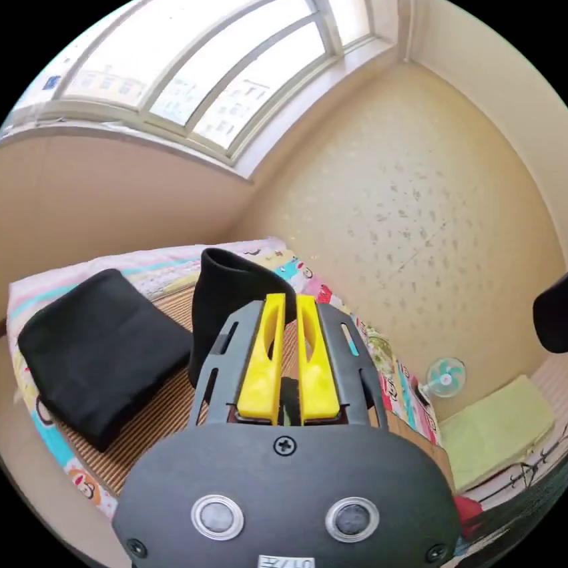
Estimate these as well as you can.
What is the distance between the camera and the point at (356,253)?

136.6 cm

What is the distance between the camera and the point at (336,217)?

136.0 cm

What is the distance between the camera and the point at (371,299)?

139.4 cm

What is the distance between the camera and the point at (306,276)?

136.6 cm

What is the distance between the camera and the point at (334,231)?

138.9 cm

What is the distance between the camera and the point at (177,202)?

89.5 cm

